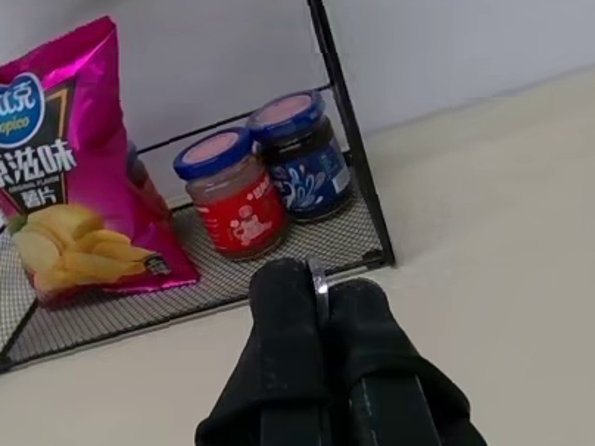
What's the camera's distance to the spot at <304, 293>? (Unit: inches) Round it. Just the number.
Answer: 4
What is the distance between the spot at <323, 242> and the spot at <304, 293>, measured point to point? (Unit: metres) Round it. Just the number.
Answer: 0.32
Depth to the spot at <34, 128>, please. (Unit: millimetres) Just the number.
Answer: 359
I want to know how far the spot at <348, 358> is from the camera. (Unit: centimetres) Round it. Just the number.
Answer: 7
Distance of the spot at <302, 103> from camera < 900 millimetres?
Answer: Yes
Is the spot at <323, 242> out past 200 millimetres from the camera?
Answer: Yes
